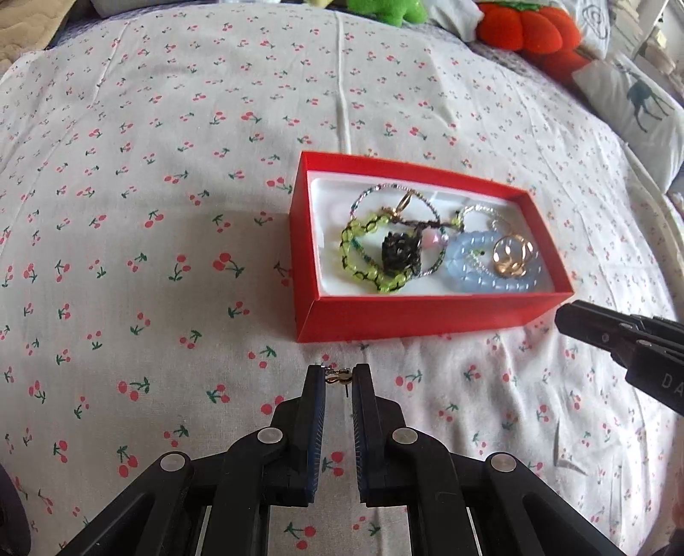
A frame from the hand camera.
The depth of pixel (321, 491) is 13.7 cm.
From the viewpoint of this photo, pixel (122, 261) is 16.4 cm away.
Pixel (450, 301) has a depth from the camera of 14.8 cm.
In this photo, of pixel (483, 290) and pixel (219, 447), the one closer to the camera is pixel (219, 447).
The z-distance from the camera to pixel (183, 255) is 17.5 cm.
